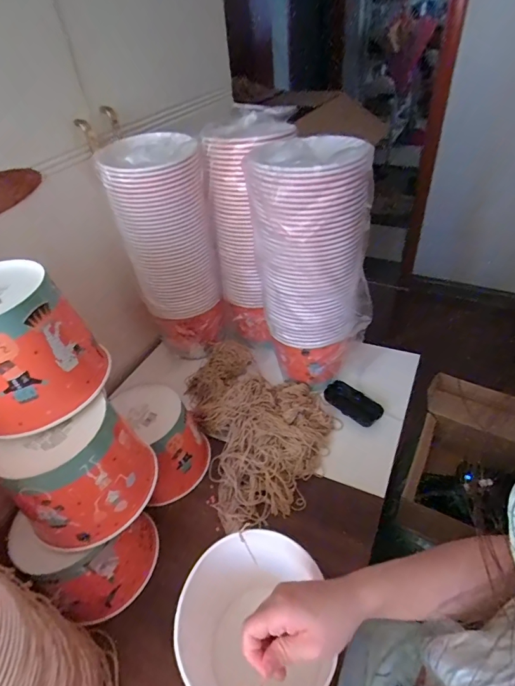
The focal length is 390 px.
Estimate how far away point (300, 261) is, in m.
0.572
